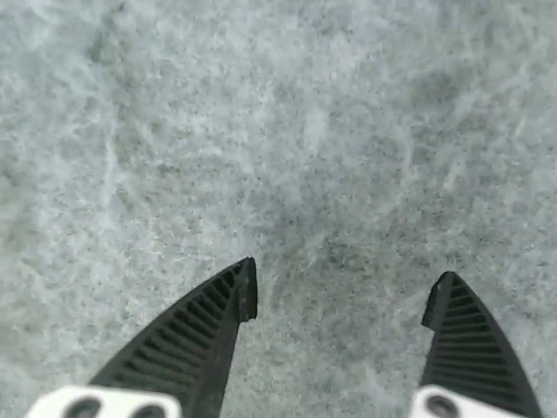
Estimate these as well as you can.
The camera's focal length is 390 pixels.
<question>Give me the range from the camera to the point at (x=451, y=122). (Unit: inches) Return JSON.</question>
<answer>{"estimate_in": 5.5}</answer>
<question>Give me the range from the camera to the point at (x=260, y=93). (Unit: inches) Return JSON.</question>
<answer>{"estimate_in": 5.3}</answer>
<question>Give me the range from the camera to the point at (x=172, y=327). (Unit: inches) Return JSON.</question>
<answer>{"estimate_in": 3.6}</answer>
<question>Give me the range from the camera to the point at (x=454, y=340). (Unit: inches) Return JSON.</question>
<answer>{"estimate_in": 3.9}</answer>
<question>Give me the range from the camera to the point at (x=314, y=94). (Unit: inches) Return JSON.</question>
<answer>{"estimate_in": 5.4}</answer>
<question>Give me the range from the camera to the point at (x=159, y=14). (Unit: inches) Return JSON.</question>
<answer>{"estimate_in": 5.2}</answer>
